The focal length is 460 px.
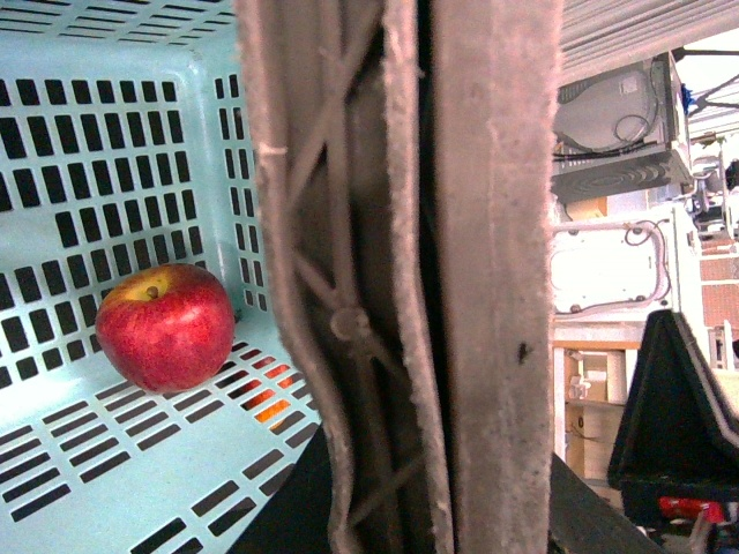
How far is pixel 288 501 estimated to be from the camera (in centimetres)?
6.1

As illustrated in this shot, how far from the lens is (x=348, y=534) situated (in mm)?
57

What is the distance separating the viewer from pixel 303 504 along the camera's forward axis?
2.39 inches

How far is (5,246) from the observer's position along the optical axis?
114 mm

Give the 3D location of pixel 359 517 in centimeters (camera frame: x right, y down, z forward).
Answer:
(-0.1, 3.0, 5.9)

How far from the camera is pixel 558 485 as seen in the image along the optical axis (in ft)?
0.209

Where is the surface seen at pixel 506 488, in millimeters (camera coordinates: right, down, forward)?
(16, 25, 54)

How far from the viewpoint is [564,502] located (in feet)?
0.201

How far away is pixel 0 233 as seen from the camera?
0.112 m

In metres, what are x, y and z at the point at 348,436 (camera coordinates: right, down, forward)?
(-0.003, 0.019, 0.057)

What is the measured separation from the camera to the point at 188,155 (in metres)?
0.141

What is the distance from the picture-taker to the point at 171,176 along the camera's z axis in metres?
0.139

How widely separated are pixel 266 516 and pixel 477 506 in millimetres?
27
